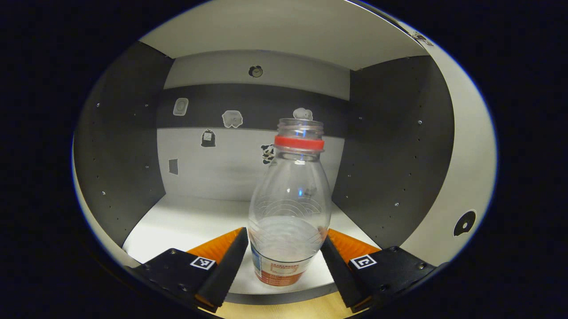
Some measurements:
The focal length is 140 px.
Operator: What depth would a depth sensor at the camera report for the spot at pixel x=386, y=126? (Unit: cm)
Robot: 21.2
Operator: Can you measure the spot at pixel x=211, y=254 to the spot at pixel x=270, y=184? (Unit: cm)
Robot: 8.3
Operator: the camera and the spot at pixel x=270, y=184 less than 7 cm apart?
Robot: No.
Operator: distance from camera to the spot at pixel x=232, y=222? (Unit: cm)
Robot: 26.3
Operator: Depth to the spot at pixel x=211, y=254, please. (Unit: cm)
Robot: 7.8
